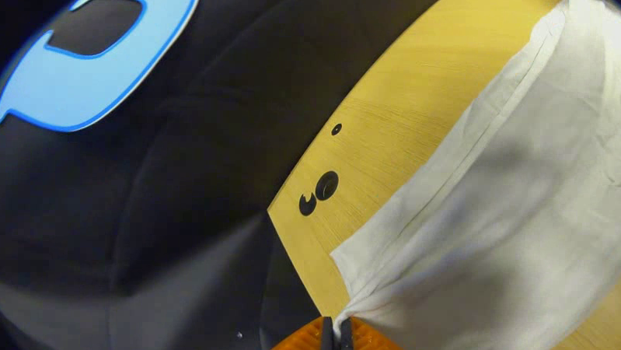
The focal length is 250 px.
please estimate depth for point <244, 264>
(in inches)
18.9 inches
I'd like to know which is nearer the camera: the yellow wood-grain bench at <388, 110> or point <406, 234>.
point <406, 234>
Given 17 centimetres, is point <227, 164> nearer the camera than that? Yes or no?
no
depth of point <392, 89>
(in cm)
41.0 centimetres
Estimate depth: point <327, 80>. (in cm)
43.7 centimetres
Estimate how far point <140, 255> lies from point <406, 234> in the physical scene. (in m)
0.437 metres
